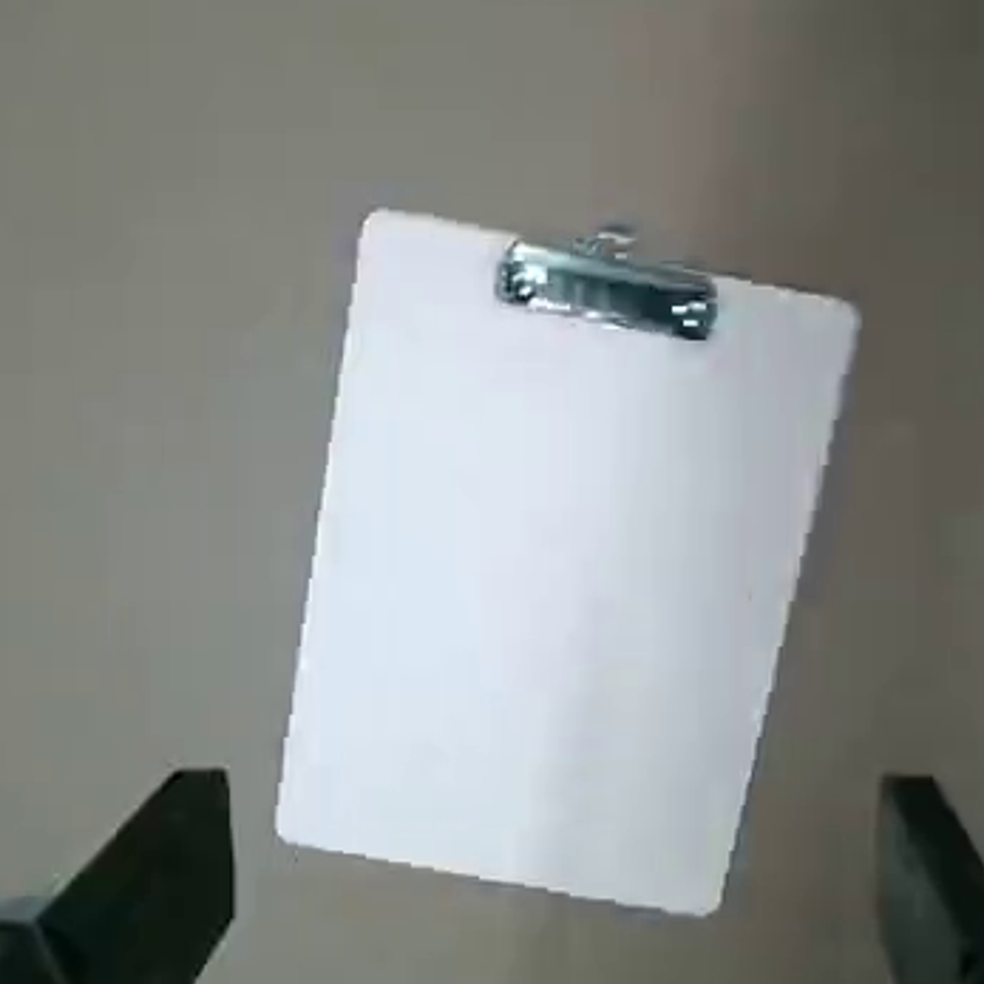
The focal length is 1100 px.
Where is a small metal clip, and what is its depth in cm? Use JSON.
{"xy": [588, 279], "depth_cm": 48.3}
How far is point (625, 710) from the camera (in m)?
0.518
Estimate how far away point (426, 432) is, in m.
0.496
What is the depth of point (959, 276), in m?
0.482
